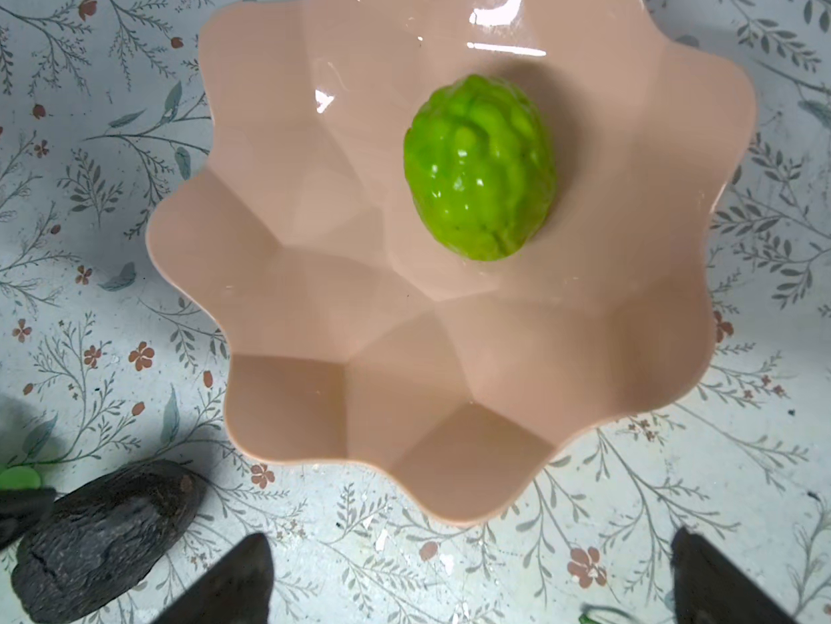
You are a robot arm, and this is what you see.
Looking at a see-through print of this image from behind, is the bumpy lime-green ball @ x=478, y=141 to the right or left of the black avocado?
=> left
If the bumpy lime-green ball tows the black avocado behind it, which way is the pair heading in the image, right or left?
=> right
